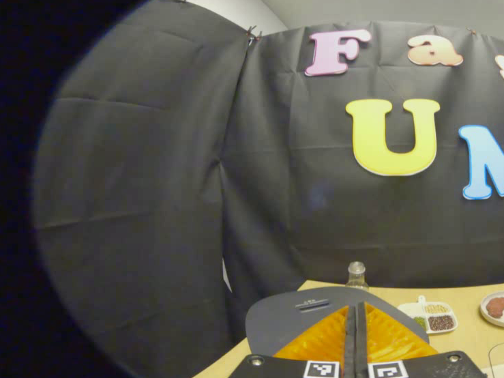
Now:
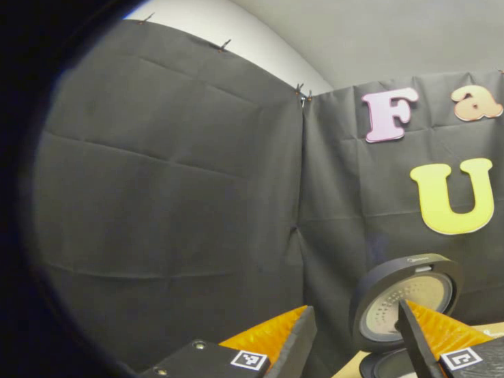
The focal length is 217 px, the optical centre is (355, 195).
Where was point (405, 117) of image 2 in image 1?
[352, 54]
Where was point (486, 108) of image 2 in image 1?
[444, 56]
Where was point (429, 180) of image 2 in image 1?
[366, 114]
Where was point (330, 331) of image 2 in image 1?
[253, 282]
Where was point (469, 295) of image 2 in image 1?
[402, 249]
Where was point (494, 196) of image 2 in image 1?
[438, 140]
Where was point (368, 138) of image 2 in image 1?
[307, 72]
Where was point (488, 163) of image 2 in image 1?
[436, 105]
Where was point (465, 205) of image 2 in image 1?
[403, 145]
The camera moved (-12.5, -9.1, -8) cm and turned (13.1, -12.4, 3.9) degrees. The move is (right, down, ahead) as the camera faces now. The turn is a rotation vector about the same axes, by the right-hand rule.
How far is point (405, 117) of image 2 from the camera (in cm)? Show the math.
Match in image 1: (352, 54)
Lens distortion: too large to triangulate
Estimated depth ≈ 102.3 cm
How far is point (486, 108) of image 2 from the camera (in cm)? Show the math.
Match in image 1: (444, 56)
Lens distortion: too large to triangulate
Estimated depth ≈ 87.0 cm
